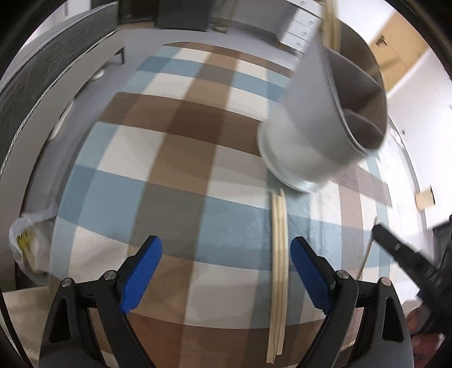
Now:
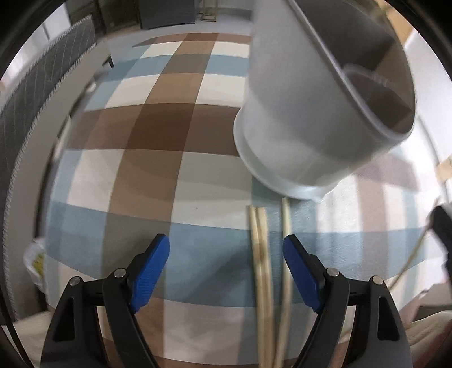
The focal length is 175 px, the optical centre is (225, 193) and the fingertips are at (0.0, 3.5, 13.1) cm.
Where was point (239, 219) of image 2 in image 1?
[260, 200]
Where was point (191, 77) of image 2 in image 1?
[221, 87]
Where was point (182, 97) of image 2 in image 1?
[214, 102]
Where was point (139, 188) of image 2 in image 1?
[178, 166]
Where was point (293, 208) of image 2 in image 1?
[294, 198]
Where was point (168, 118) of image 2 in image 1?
[203, 116]
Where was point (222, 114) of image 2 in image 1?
[246, 122]
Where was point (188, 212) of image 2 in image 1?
[220, 190]
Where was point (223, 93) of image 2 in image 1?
[248, 106]
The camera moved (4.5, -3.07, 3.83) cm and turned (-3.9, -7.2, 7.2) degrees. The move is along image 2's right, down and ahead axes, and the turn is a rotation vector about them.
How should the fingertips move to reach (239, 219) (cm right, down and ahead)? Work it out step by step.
Same point in image 1: (260, 200)
Lens distortion: small
Without the rotation = (260, 200) rotated by (3.9, 7.2, -7.2) degrees = (283, 182)
Parallax in x = 283 - 239 = 44 px
Pixels from centre = 283 - 225 = 58 px
Depth = (focal length * move right - pixels from centre * move ahead) / parallax = (175 * 4.5 - 58 * 3.83) / 44 = (787.5 - 222.14) / 44 = 565.36 / 44 = 12.8 cm
Right of the camera = (x - centre x) * depth / focal length = (239 - 225) * 12.8 / 175 = 1.0 cm
Down from the camera = (y - centre y) * depth / focal length = (219 - 193) * 12.8 / 175 = 1.9 cm
Offset = (right, down, depth) - fingertips = (1.0, 1.9, 12.8) - (0.0, 3.5, 13.1) = (1.0, -1.6, -0.3) cm
Between the fingers? maybe
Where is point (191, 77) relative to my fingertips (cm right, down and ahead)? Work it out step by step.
Same point in image 1: (221, 87)
Lens distortion: too large to triangulate
Estimated depth: about 18.7 cm
Right of the camera: about -4.5 cm
Down from the camera: about -15.0 cm
Offset = (right, down, depth) - fingertips = (-4.5, -15.0, 18.7) - (0.0, 3.5, 13.1) = (-4.5, -18.5, 5.6) cm
Between the fingers? no
